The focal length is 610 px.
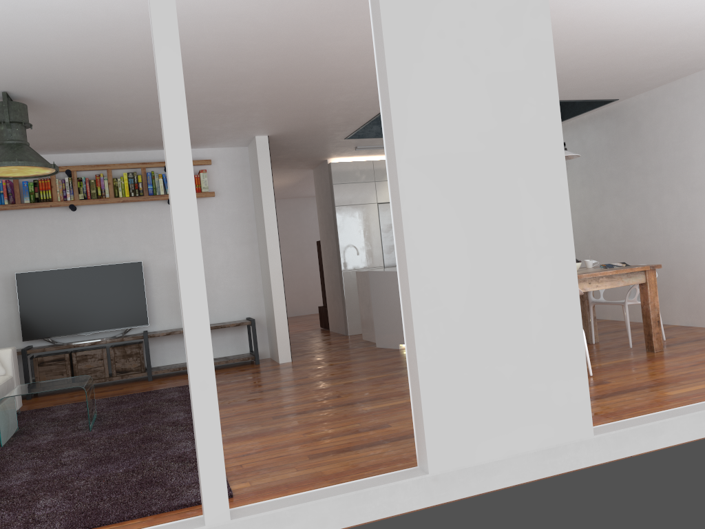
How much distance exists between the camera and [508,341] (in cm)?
252

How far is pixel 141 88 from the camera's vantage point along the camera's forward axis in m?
4.65

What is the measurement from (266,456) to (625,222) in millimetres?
5326

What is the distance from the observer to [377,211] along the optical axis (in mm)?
8740

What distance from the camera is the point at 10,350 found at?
5166 mm

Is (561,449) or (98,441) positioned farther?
(98,441)

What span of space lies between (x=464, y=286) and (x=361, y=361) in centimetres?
393

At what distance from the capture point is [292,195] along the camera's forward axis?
1260cm

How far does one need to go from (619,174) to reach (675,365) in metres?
3.08

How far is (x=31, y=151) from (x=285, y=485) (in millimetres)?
3156

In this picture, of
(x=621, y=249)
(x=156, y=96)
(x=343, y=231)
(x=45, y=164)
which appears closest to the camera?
(x=45, y=164)

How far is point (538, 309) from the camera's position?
8.44ft

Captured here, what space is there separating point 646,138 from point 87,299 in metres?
6.21

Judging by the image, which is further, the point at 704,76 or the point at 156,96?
the point at 704,76

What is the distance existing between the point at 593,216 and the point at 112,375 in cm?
584

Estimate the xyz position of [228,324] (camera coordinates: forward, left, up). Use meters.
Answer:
(6.76, 1.38, -0.66)

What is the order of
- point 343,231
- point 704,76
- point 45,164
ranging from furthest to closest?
1. point 343,231
2. point 704,76
3. point 45,164

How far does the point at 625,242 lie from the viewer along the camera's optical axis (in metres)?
7.03

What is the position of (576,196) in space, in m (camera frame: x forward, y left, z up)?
(7.73, -2.84, 0.86)

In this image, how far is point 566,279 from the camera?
2623mm

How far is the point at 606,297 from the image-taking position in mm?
7404

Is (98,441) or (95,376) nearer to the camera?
(98,441)

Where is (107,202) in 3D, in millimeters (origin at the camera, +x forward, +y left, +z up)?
(6553, 2634, 661)
